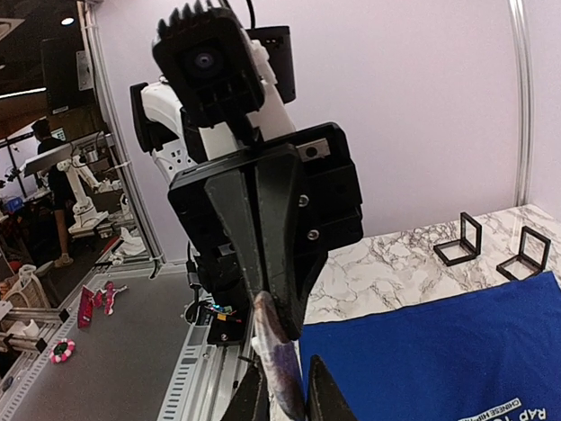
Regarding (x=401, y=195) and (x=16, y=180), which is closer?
(x=401, y=195)

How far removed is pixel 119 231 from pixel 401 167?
1038mm

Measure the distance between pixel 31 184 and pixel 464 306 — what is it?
4.112 m

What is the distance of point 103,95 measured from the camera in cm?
61.9

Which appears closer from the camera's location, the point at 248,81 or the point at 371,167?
the point at 248,81

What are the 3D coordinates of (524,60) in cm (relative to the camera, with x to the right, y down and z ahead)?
(59.9, -36.8, 52.3)

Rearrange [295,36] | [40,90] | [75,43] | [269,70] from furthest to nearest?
[40,90] → [75,43] → [295,36] → [269,70]

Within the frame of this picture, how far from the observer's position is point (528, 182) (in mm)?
643

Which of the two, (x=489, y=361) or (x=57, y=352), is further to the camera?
(x=57, y=352)

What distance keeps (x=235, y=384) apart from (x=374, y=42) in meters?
0.694

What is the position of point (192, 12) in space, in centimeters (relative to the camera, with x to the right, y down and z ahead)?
(-3.3, -7.4, 9.5)

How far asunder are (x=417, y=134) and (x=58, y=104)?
36.37 inches

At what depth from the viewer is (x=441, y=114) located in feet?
2.035

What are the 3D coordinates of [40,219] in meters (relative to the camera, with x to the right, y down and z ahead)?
(-3.004, 0.107, 3.019)

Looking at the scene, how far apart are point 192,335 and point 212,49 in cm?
53.0

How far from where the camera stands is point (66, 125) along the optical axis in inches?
135.59

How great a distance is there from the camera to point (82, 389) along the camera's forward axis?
41.2 centimetres

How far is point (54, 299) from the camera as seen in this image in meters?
1.176

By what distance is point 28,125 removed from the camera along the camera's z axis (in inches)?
121.24

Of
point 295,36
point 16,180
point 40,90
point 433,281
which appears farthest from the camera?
point 40,90

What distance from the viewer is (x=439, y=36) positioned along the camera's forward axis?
0.547 meters

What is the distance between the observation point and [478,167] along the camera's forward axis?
0.664m

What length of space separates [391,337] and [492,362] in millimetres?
158
